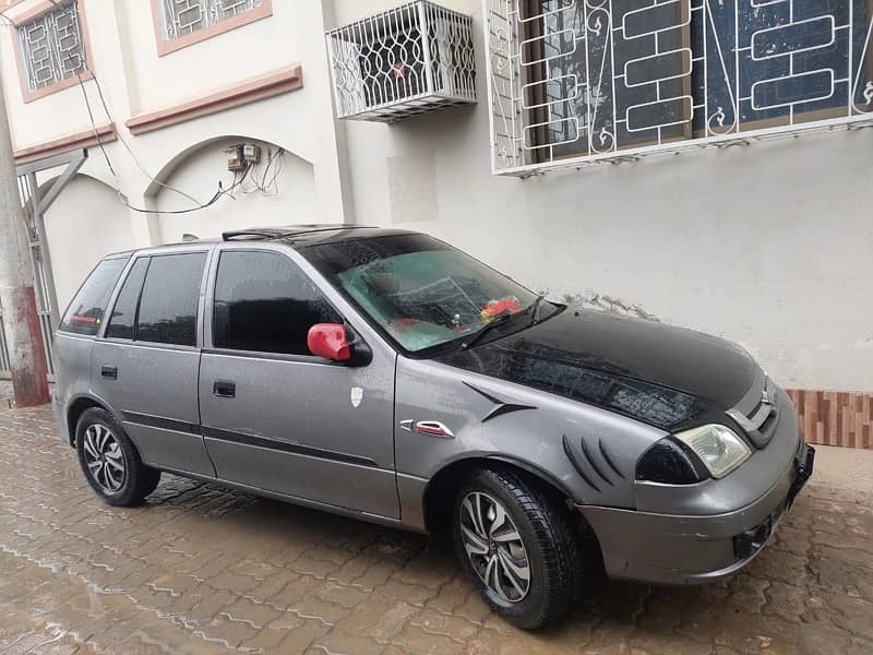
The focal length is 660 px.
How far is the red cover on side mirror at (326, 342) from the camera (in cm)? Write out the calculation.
Edge pixels: (306, 342), (351, 342)
Physical size ≈ 20.5 cm
Size in the image = 351 − 306 = 45 px
Distance from the camera = focal length × physical size / size in the image = 660 × 20.5 / 45 = 300.7 cm
